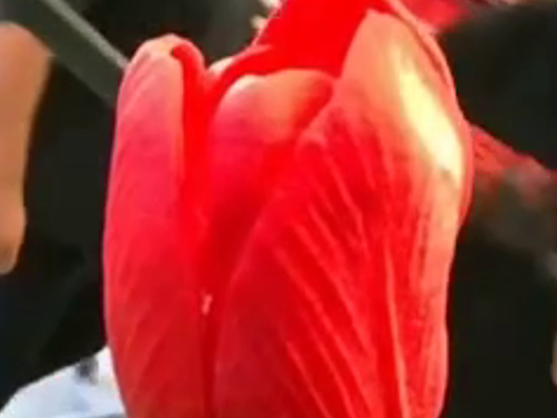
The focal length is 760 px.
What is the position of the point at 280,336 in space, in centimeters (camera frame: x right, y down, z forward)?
(0.0, 1.2, 7.3)

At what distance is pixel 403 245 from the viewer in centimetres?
7.5

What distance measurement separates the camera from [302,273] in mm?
73

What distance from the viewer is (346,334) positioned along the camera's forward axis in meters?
0.073

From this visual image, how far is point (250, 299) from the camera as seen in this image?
0.239ft

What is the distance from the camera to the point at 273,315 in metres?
0.073

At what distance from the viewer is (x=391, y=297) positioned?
2.94 inches

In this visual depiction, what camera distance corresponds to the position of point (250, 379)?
0.239ft

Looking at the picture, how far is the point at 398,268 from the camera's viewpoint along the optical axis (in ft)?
0.245

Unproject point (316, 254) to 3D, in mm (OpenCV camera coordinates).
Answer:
(3, 4, 73)

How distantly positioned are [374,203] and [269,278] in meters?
0.012

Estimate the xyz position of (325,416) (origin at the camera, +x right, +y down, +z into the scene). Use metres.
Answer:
(0.005, 0.020, 0.073)

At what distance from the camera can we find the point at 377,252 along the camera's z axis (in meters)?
0.074

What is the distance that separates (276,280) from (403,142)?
1.8 centimetres
